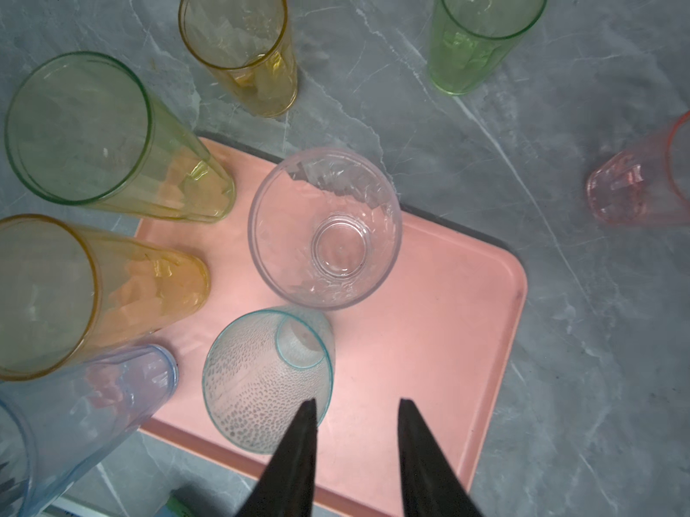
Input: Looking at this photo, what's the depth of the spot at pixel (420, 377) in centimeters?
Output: 28.5 centimeters
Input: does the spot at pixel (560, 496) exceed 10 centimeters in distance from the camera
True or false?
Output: true
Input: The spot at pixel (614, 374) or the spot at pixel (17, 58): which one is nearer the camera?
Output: the spot at pixel (614, 374)
